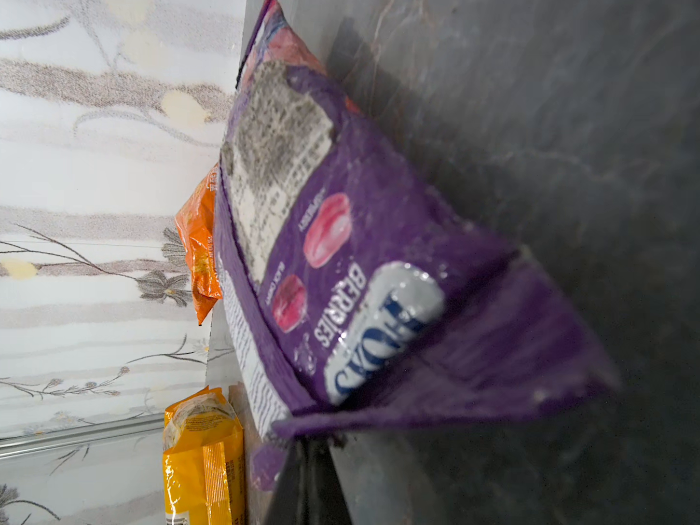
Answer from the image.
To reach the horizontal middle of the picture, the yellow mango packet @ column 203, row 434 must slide right.
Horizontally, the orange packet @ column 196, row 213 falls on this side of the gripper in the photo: left
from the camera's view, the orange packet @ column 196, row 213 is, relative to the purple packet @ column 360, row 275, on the left.
